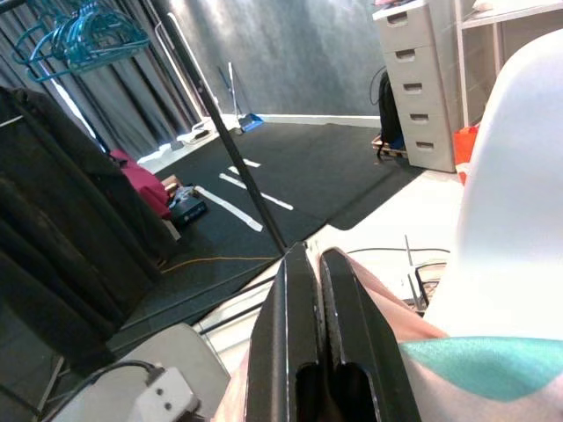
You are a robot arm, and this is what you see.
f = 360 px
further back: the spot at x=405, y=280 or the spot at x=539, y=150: the spot at x=405, y=280
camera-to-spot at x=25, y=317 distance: 832 millimeters
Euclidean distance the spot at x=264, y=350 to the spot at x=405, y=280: 1248 millimeters
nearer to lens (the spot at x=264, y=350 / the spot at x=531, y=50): the spot at x=264, y=350
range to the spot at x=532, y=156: 506 millimeters
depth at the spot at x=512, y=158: 519 millimeters
